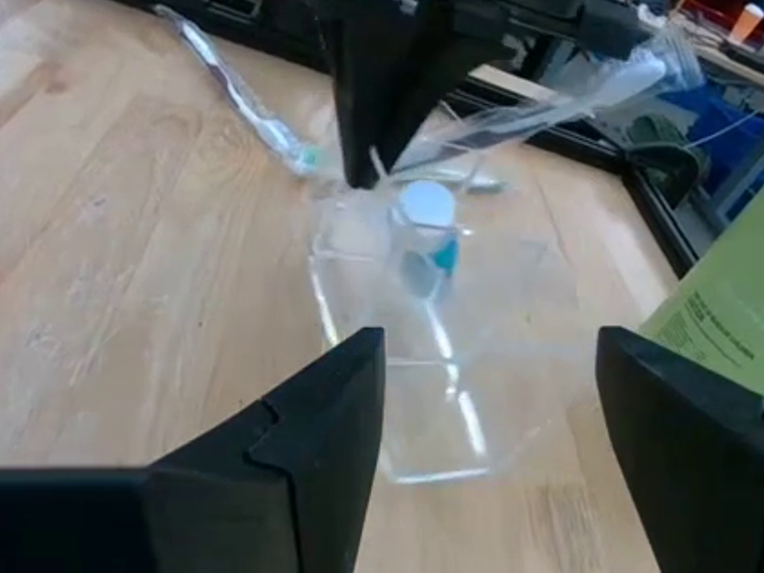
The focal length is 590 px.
(1) Would the hand remain short of the cup at column 404, row 364 following a 90 mm forward move along its axis? Yes or no?
Solution: Yes.
(2) Operator question: is the cup at column 404, row 364 to the gripper's left in this view? Yes or no?
Solution: Yes.
(3) Tell me the up/down offset of the cup at column 404, row 364 relative to the end effector's line of sight in the wrist image. I need it in millimeters. Tell me briefly.
Solution: Offset is 108 mm down.
